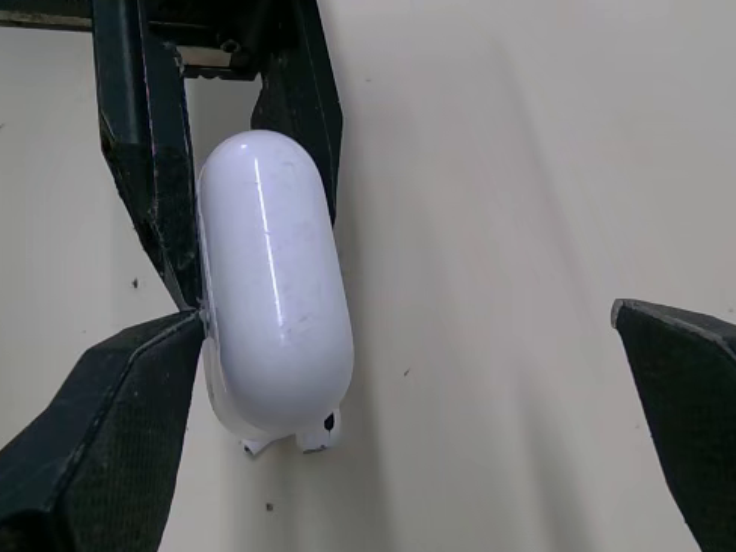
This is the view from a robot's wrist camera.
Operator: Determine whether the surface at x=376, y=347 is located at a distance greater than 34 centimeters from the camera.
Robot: No
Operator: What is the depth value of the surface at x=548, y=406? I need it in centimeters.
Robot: 20.2 centimeters
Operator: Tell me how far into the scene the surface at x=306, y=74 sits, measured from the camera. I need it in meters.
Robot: 0.142 meters
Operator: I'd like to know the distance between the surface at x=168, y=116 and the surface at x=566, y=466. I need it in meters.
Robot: 0.163 meters
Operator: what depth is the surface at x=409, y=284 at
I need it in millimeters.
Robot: 211 millimeters
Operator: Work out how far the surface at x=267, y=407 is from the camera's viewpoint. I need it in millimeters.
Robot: 97 millimeters
